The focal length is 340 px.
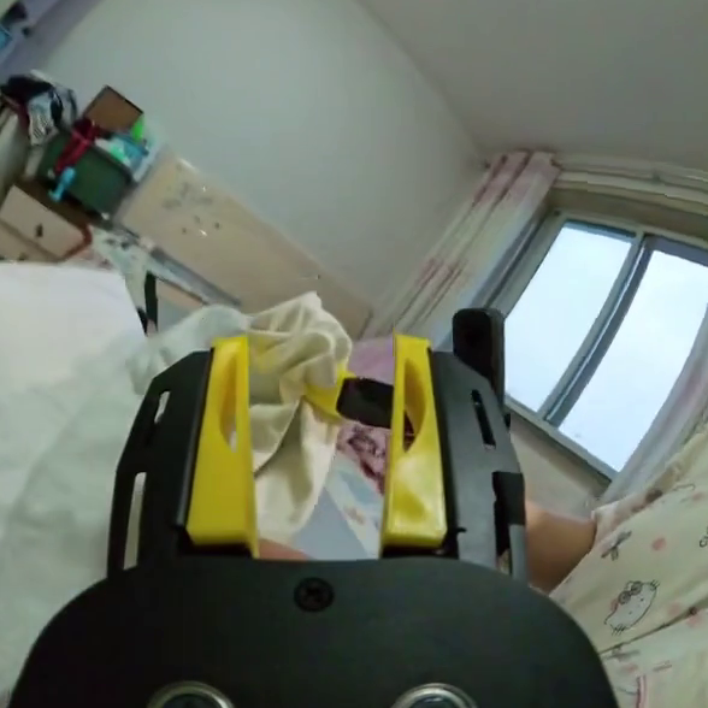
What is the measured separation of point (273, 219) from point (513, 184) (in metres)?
2.34

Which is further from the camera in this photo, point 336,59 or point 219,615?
point 336,59

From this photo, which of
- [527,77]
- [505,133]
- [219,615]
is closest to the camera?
[219,615]

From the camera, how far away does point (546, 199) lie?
2839 millimetres

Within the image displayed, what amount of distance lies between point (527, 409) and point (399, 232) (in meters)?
2.08

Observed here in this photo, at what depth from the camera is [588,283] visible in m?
2.46

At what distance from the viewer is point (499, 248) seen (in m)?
2.80

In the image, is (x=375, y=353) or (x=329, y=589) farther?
(x=375, y=353)

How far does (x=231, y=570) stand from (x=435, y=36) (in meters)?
3.53

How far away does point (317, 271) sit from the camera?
121.43 inches

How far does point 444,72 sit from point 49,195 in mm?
3452

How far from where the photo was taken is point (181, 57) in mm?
1753

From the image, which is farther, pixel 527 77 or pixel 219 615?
pixel 527 77

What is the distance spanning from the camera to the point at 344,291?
10.857 feet

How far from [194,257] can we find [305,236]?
99.7 cm

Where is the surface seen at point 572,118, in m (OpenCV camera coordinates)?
(1.908, -1.912, 2.092)

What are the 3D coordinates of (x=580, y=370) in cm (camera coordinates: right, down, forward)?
(172.3, 14.6, 226.6)

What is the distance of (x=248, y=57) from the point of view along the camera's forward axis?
1.99 meters

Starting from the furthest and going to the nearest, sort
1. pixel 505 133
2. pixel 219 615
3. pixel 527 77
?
pixel 505 133 > pixel 527 77 > pixel 219 615

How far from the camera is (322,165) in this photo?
268.1 centimetres

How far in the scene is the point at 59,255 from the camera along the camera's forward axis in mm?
1436

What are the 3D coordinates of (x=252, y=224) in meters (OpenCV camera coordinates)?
(-0.840, -1.079, 2.606)

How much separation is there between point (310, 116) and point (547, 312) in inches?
104.06
